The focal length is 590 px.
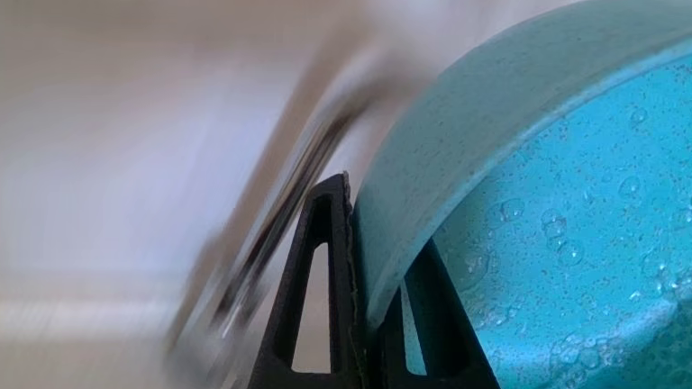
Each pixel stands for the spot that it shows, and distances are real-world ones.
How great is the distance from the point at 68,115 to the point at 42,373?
19.7 centimetres

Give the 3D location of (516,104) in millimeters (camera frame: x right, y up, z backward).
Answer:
(24, 13, -85)

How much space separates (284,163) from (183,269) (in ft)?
0.37

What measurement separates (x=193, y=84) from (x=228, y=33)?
37 mm

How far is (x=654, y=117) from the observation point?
137mm

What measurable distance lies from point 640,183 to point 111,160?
299mm

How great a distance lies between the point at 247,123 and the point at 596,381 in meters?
0.29

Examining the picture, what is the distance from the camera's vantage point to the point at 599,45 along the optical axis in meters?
0.09

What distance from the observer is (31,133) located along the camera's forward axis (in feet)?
1.03

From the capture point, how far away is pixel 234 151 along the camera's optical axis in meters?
0.40

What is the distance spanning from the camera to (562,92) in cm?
8.0

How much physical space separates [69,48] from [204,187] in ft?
0.44

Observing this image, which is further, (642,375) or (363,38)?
(363,38)

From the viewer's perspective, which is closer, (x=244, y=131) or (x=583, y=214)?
(x=583, y=214)

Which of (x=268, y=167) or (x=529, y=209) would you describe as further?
(x=268, y=167)

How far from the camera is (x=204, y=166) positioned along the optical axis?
39.1 cm

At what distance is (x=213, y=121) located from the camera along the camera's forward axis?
0.37 m

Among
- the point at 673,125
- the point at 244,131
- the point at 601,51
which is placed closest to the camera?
the point at 601,51

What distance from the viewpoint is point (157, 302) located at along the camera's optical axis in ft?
1.44

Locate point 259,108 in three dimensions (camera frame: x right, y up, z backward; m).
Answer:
(-0.058, 0.057, -0.386)

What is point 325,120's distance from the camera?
15.26 inches

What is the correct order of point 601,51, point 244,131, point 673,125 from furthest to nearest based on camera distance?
1. point 244,131
2. point 673,125
3. point 601,51

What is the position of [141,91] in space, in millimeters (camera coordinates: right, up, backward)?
(-120, 61, -335)
